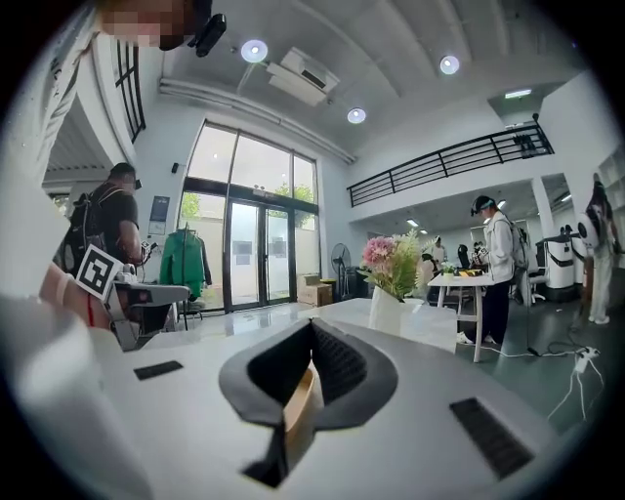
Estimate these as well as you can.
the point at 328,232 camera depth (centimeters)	403
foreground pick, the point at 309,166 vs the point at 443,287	point at 443,287
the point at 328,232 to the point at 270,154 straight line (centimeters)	262
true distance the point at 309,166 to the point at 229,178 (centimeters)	253
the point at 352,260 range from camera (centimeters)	449
